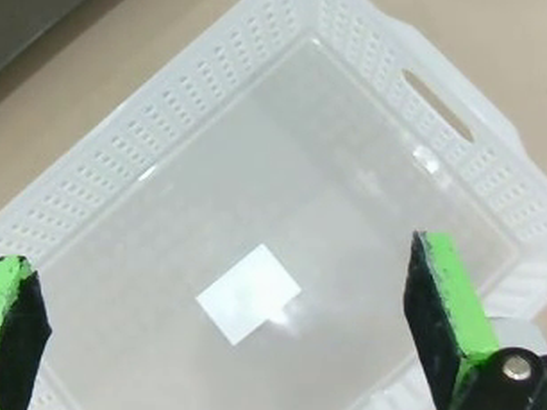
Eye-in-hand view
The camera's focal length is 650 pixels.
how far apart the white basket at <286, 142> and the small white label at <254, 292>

9.1 cm

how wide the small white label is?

5.1 cm

